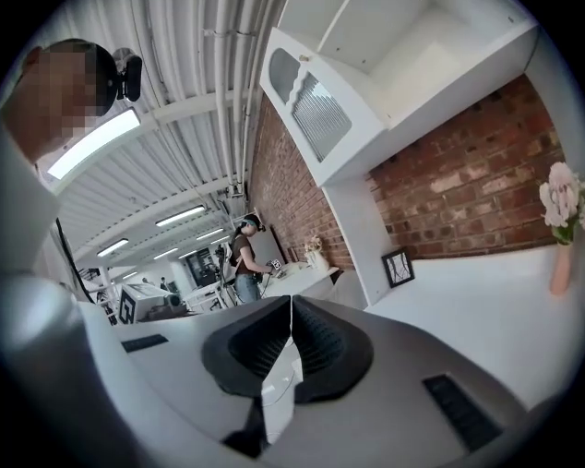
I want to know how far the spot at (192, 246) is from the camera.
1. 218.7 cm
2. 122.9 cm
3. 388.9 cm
3. 388.9 cm
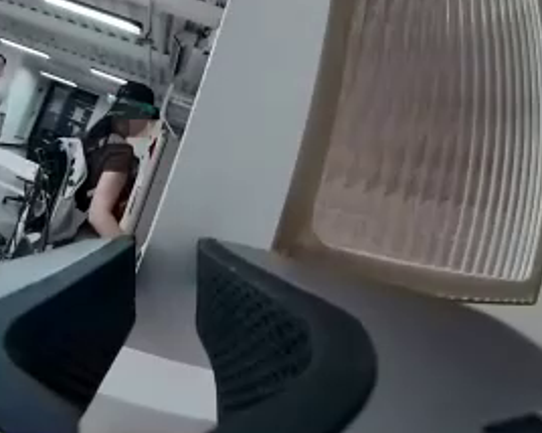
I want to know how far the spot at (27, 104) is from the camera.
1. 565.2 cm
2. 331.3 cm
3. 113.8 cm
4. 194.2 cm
2. 331.3 cm
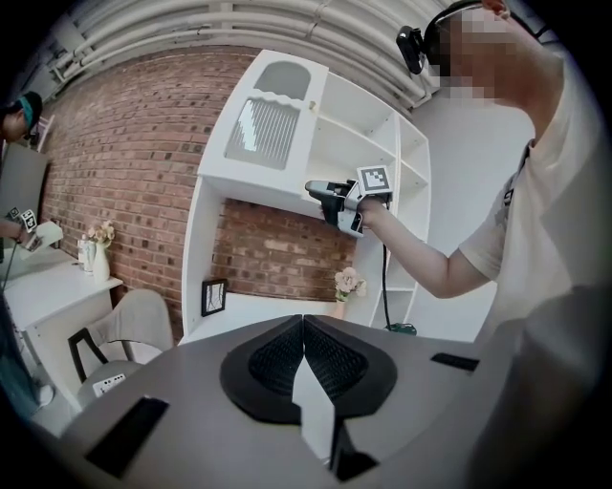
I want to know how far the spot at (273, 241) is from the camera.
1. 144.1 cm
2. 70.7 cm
2. 70.7 cm
